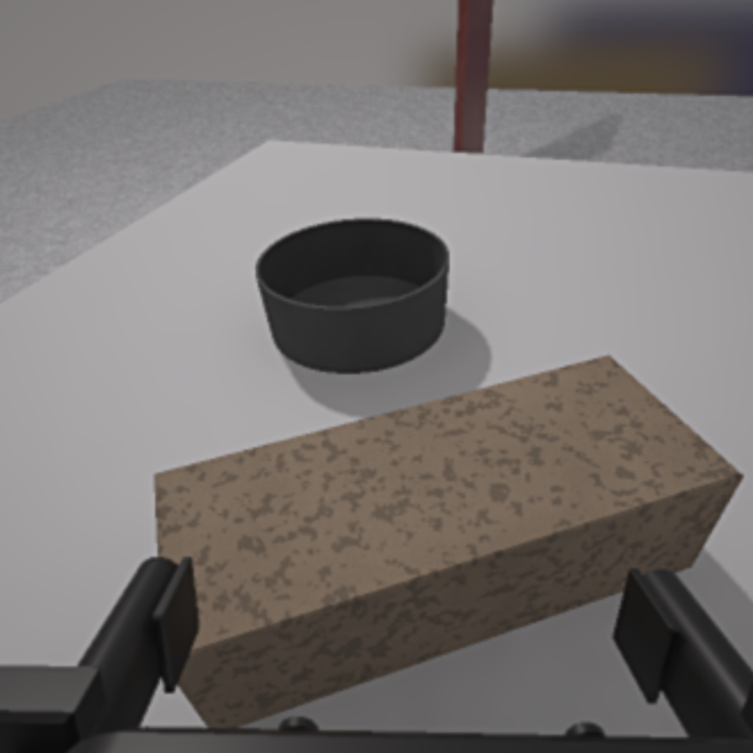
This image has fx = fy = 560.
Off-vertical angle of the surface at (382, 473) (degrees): 90
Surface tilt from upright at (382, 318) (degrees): 1
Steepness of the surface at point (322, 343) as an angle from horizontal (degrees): 87
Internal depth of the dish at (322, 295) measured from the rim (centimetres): 3.5
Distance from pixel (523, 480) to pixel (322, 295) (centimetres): 20.8
